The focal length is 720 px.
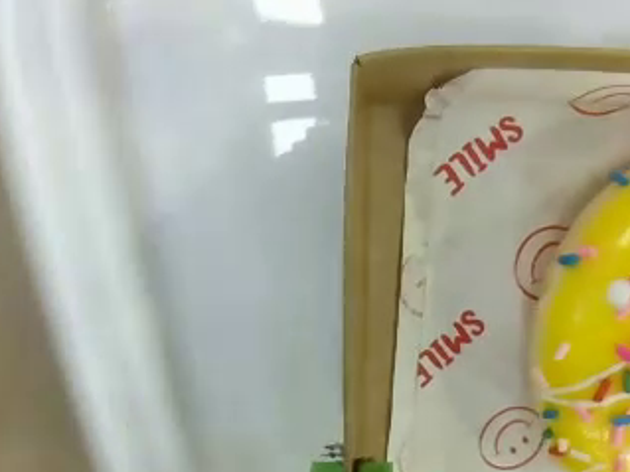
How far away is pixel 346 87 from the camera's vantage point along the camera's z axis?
151mm

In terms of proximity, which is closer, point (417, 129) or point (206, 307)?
point (417, 129)

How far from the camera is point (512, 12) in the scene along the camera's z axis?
0.477 feet

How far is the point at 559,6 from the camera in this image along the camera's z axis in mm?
145

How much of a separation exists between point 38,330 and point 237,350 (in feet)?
0.177

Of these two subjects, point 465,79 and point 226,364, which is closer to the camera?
point 465,79

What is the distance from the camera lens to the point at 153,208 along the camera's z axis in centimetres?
15.9

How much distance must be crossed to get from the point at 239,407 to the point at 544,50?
0.109 meters

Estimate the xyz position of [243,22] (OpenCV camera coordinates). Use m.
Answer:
(-0.015, -0.045, 0.147)

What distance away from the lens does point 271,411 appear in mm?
173

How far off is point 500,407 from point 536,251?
38 millimetres

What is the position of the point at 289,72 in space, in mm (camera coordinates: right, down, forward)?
(-5, -35, 151)

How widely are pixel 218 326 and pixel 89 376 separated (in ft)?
0.106

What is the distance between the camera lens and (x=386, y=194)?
0.147m

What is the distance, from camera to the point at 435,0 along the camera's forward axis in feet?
0.476

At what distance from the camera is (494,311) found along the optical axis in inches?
6.19

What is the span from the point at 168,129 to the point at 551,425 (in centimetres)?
10.8

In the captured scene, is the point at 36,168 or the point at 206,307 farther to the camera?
the point at 206,307

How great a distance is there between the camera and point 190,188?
0.158m

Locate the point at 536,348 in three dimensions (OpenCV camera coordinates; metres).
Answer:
(0.049, 0.024, 0.152)

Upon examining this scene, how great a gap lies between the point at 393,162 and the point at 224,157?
3.7 cm
